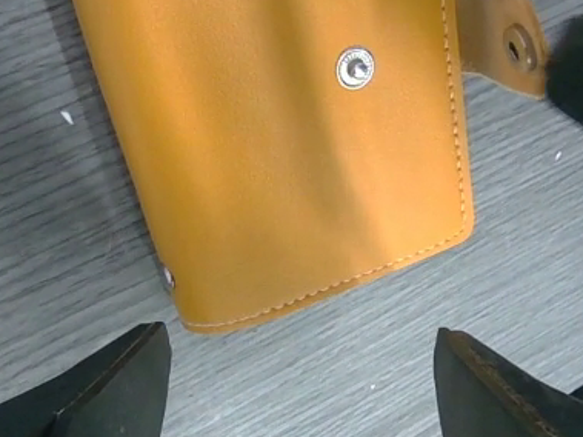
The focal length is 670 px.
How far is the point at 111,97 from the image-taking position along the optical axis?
0.135 meters

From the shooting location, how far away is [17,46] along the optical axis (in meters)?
0.134

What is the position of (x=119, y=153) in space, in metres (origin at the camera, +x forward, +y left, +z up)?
(0.150, 0.038, 0.014)

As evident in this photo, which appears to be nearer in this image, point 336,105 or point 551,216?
point 336,105

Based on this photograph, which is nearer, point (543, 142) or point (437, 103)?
point (437, 103)

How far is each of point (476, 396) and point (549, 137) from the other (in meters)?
0.116

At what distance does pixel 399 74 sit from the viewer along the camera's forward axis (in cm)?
14.5

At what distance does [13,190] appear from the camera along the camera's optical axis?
14.3cm

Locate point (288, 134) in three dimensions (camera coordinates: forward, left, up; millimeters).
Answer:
(141, 1, 17)

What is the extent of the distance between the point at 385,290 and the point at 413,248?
0.114 feet

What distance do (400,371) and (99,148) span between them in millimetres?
120

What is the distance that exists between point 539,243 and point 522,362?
0.159ft

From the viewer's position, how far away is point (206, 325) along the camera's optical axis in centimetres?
15.5

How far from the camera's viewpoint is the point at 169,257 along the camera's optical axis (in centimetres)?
14.9

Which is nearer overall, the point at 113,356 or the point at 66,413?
the point at 66,413

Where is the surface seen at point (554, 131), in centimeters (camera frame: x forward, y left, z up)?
(20.1, -8.0, 2.6)

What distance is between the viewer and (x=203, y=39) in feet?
0.421

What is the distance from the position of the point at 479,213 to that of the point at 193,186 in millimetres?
99

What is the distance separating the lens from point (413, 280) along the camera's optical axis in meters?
0.200

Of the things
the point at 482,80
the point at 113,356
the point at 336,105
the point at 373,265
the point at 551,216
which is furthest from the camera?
the point at 551,216

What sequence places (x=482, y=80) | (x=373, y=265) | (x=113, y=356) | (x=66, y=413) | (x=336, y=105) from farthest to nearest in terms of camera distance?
(x=482, y=80) → (x=373, y=265) → (x=336, y=105) → (x=113, y=356) → (x=66, y=413)

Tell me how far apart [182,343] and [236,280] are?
35 mm

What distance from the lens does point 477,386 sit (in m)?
0.109
